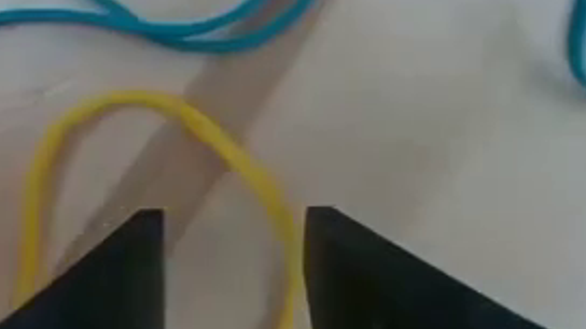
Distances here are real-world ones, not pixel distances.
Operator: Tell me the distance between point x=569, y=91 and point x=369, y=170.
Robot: approx. 3.5 cm
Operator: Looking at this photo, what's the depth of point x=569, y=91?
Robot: approx. 12.3 cm
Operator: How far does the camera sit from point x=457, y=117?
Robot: approx. 12.1 cm
